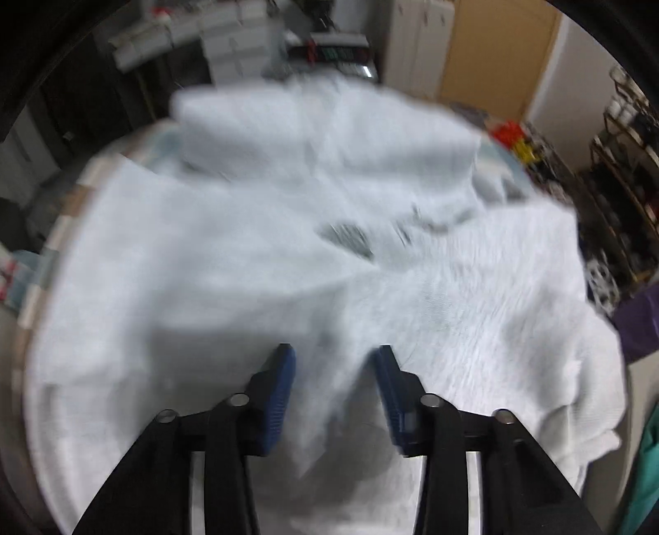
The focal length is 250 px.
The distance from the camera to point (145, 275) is 14.1 centimetres.
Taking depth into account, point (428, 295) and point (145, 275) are 18.8 centimetres apart.
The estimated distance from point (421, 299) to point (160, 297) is 16.2 centimetres.
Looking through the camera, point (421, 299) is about 14.0 centimetres away.
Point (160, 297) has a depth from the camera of 13.5 centimetres.
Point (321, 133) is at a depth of 16.4 centimetres.
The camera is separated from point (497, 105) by 120.3 centimetres.
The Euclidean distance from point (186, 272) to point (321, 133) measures 13.7 centimetres.
